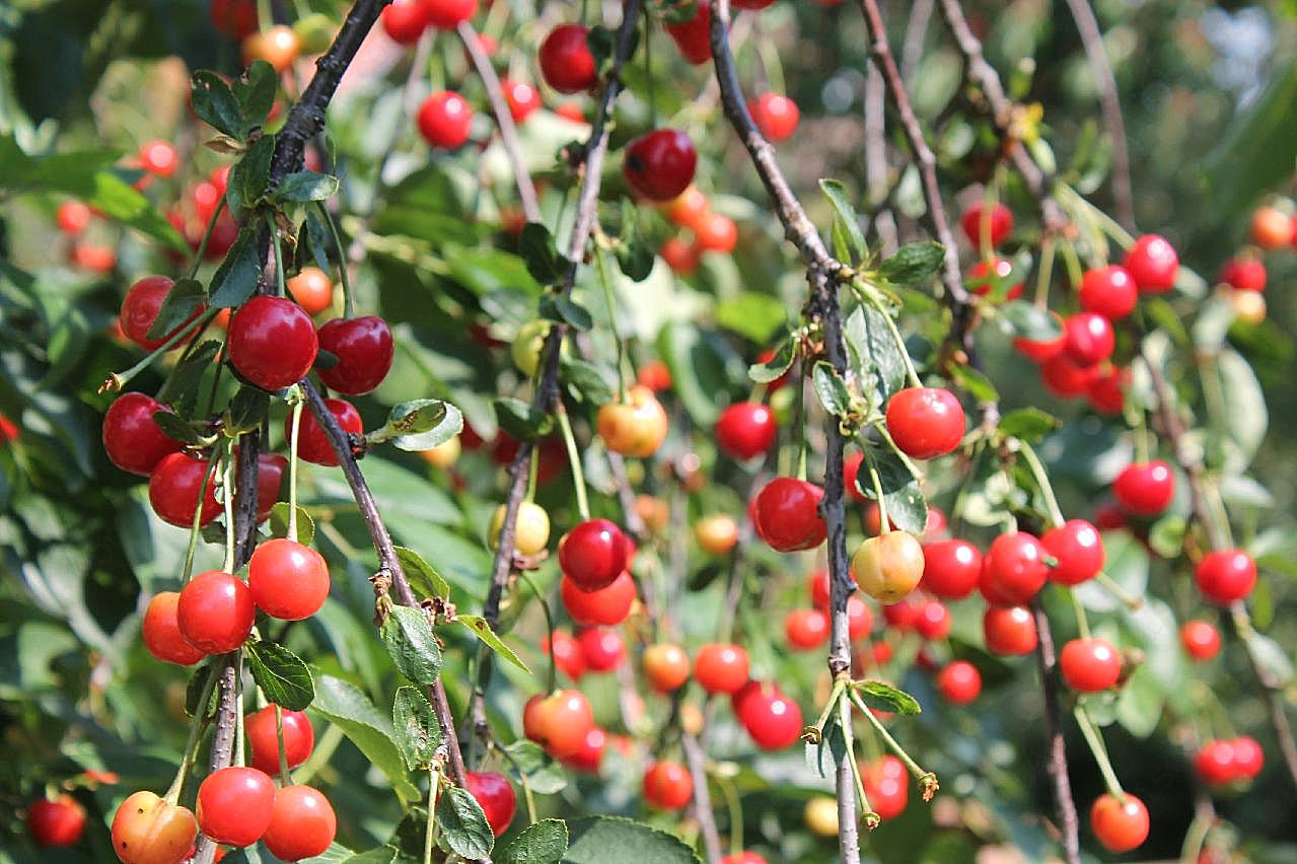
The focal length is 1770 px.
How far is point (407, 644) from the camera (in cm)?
35.7
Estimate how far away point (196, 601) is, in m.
0.35
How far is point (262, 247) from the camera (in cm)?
38.0
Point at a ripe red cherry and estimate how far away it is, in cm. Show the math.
Pixel: (271, 343)
Opposite edges: (257, 296), (287, 385)
Span in the image = √((287 − 257)² + (385 − 296)²) = 94 px
Physical span ≈ 1.9 cm
Depth = focal length × physical span ÷ span in the image = 1770 × 1.9 ÷ 94 = 35.8 cm
